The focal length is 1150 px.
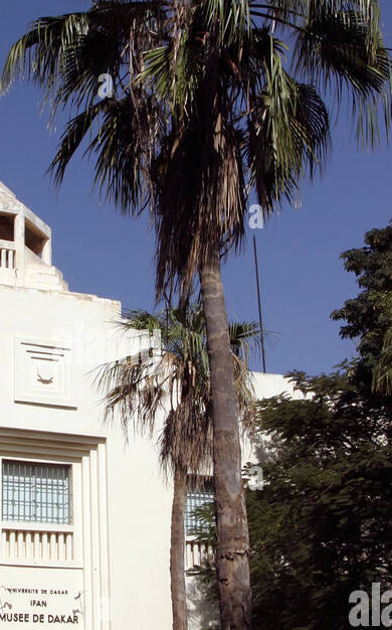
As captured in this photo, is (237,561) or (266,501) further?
(266,501)

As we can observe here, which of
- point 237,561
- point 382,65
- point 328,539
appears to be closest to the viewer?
point 237,561

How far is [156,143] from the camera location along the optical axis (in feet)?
39.7

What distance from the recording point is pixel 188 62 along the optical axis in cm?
1160

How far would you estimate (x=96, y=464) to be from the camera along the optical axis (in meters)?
28.0

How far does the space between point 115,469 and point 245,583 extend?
58.4 feet

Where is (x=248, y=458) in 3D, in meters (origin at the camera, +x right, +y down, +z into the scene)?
(1.36, 3.71, 29.79)

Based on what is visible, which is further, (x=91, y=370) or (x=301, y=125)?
(x=91, y=370)

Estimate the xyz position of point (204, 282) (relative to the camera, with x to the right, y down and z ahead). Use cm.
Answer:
(8, -32, 1162)

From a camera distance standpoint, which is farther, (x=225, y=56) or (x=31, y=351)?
(x=31, y=351)

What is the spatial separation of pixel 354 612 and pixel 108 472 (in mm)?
7384

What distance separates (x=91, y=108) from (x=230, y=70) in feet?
6.09

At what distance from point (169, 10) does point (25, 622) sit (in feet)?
56.7

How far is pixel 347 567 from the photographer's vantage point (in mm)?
24963

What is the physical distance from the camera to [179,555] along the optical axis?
1919cm

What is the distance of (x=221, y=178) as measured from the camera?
1167 centimetres

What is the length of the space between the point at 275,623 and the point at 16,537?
20.7ft

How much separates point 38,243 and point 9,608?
1146cm

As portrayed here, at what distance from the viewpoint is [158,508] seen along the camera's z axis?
27986 millimetres

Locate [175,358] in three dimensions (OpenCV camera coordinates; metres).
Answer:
(-0.36, 0.76, 19.90)

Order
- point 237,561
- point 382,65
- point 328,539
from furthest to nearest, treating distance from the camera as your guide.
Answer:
point 328,539 → point 382,65 → point 237,561

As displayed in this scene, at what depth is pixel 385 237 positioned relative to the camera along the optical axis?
26755 mm

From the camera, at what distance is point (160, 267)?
11930 mm
